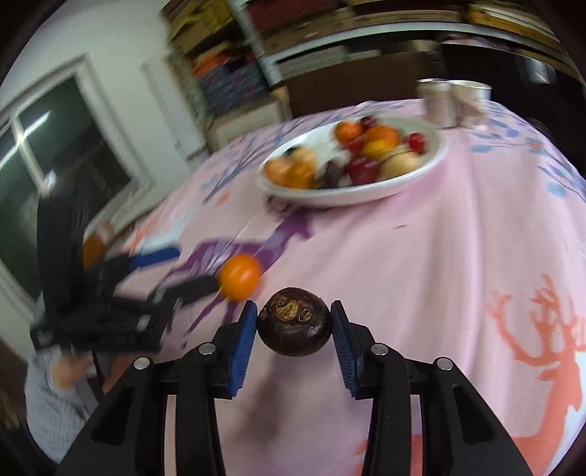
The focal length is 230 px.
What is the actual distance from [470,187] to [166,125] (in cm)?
161.4

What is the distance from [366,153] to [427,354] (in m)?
0.21

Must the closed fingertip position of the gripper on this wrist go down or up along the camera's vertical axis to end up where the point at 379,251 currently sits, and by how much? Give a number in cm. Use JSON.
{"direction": "up", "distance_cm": 3.5}

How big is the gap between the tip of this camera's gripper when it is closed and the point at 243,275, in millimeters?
64

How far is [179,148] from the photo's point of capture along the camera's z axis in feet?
4.20

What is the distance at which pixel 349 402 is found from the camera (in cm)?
10.4

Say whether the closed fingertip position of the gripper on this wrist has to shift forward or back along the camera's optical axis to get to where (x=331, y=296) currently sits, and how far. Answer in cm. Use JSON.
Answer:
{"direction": "forward", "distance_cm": 3.5}

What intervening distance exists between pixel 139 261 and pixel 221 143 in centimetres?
146.4

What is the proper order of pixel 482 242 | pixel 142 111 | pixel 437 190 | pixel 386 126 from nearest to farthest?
pixel 482 242 < pixel 437 190 < pixel 386 126 < pixel 142 111

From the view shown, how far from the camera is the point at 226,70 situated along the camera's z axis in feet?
3.71

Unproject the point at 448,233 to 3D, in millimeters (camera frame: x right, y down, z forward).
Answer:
(128, -13, 156)

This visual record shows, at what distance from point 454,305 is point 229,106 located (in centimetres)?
169.8

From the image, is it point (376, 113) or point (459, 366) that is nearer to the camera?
point (459, 366)

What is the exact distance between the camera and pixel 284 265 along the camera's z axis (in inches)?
8.03

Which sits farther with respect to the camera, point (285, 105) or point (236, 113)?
point (236, 113)

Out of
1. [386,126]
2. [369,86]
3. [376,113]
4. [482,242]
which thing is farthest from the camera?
[369,86]

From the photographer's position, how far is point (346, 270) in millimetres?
175

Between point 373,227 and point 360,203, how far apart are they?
0.135 ft

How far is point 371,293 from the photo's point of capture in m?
0.15

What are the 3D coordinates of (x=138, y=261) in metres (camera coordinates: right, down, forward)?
(-0.157, 0.012, 0.189)

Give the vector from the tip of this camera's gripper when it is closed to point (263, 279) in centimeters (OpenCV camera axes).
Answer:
(-2.9, -0.9, 7.3)

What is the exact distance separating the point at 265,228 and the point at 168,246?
0.371 feet

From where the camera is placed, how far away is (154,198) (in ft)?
3.92

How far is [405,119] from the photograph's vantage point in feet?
0.92

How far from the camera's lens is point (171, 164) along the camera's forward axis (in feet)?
4.13

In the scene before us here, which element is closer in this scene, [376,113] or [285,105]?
[376,113]

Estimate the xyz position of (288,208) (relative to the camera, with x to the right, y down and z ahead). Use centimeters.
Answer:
(-0.7, -5.0, 26.8)
